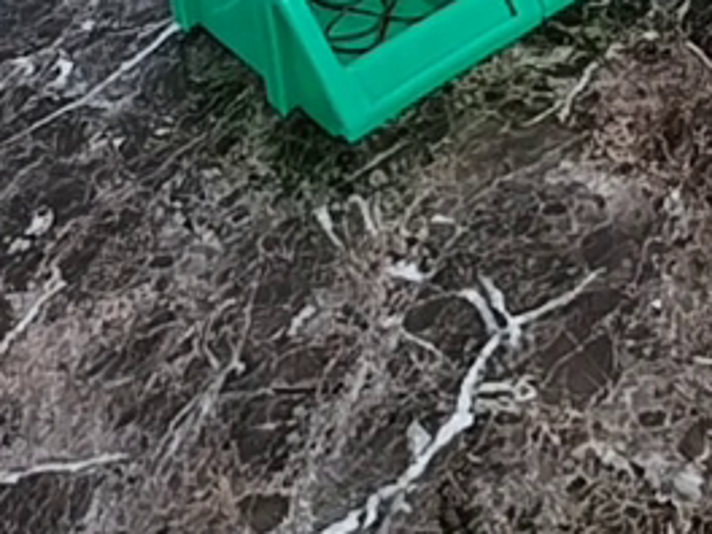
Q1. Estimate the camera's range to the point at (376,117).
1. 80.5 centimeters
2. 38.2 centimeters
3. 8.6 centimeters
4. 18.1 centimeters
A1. 2

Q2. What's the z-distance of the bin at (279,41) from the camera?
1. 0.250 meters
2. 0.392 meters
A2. 2

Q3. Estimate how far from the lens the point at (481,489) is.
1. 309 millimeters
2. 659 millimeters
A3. 1

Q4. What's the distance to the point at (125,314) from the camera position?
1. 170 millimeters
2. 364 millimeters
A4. 2

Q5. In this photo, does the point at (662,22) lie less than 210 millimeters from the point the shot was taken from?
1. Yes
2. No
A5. 2

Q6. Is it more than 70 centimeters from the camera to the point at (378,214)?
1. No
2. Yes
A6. 1

